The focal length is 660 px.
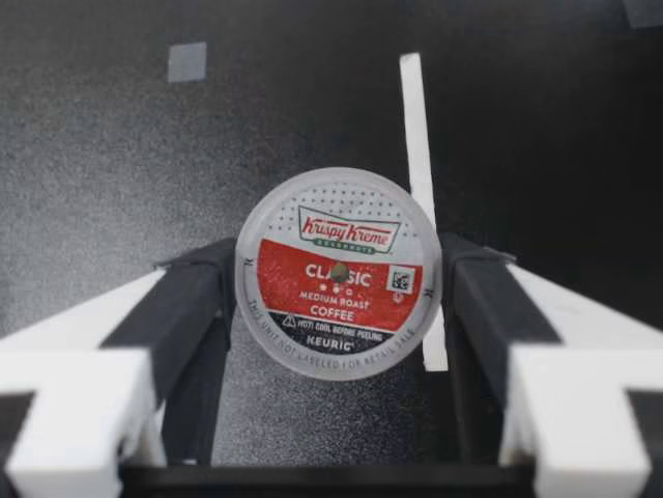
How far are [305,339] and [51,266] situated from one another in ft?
0.68

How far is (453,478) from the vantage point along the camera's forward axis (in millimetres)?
63

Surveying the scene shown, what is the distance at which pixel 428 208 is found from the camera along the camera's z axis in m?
0.28

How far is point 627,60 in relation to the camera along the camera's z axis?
288 millimetres

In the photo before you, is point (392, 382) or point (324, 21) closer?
point (392, 382)

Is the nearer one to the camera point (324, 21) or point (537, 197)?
point (537, 197)

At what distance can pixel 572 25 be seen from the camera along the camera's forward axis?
29.9cm

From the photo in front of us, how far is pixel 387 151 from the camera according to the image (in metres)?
0.29

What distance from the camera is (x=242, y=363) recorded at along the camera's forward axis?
0.26m

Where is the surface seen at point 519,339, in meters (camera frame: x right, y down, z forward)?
(0.021, 0.009, 0.072)

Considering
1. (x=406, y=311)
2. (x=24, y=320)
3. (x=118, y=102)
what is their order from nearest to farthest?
(x=406, y=311), (x=24, y=320), (x=118, y=102)

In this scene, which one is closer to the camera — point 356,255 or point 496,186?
point 356,255

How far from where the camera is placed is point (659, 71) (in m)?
0.28

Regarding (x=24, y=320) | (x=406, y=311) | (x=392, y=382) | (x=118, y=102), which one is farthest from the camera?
(x=118, y=102)

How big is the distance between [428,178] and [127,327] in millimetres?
217

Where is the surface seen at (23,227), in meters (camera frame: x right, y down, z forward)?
(-0.138, -0.014, 0.299)

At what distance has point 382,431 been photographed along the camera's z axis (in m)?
0.24

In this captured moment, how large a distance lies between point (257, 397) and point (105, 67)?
0.608ft

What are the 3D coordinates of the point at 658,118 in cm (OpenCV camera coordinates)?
(13.8, -5.9, 27.6)

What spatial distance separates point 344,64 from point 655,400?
26.8cm

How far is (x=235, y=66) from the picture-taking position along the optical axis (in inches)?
12.45

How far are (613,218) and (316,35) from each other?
0.16 m

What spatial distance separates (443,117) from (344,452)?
14.8cm
